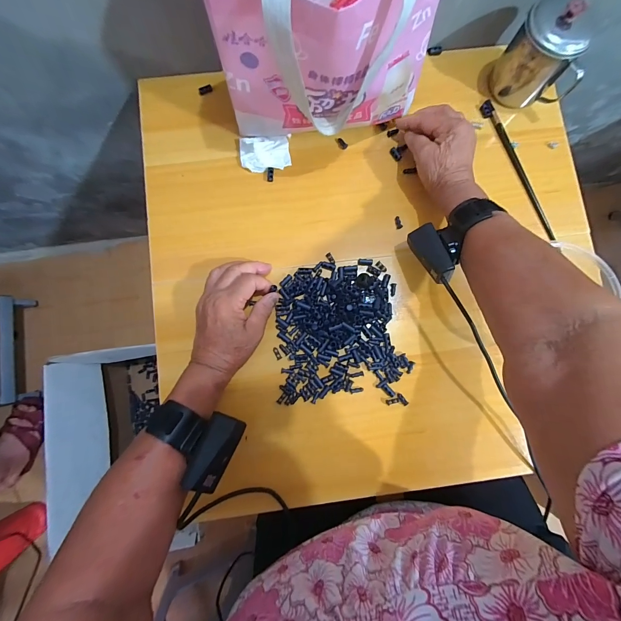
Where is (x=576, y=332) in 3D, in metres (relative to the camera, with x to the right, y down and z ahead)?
(0.190, 0.016, 0.213)

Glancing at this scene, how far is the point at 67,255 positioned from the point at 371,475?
3.402 ft

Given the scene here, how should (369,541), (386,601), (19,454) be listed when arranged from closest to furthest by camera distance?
(386,601), (369,541), (19,454)

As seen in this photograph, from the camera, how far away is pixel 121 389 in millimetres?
832

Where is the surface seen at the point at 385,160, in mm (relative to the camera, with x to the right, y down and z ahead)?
(104, -208, 414)

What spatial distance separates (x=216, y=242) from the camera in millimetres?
399

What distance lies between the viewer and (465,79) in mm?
441

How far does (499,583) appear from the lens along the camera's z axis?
189 millimetres

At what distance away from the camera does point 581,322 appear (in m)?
0.214

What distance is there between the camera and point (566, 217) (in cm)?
41.8

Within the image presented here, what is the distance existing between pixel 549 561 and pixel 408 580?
3.69 inches

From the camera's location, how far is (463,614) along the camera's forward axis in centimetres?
18.3

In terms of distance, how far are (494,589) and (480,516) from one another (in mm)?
82

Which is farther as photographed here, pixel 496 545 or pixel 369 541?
pixel 369 541

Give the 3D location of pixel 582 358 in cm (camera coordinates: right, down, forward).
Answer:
(18.3, 3.2, 20.0)

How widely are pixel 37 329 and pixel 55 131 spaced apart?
2.071 feet

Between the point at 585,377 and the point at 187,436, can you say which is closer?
the point at 585,377

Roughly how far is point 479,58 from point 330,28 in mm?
329

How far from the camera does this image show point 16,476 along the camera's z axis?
76.1cm

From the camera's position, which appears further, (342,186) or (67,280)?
(67,280)

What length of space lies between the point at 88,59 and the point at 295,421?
539 mm

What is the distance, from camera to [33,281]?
87.3 centimetres

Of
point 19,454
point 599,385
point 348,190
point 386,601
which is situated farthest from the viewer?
point 19,454
